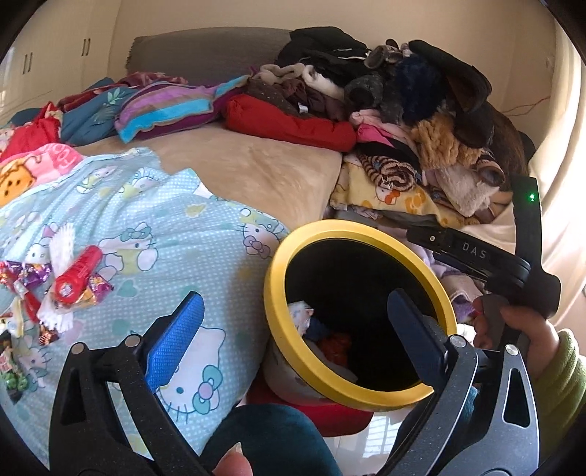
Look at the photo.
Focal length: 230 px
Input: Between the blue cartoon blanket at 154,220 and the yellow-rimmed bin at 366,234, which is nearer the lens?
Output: The blue cartoon blanket, I think.
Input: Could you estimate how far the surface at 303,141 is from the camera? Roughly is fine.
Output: I'd estimate 766 millimeters.
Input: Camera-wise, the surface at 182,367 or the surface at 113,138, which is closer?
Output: That would be the surface at 182,367.
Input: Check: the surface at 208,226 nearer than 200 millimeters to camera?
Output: no
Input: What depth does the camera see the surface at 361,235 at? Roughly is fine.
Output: Depth: 347 millimeters.
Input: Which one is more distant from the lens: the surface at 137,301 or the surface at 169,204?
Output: The surface at 169,204 is more distant.
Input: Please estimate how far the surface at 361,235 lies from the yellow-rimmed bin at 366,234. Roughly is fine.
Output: Looks like 9 millimeters.
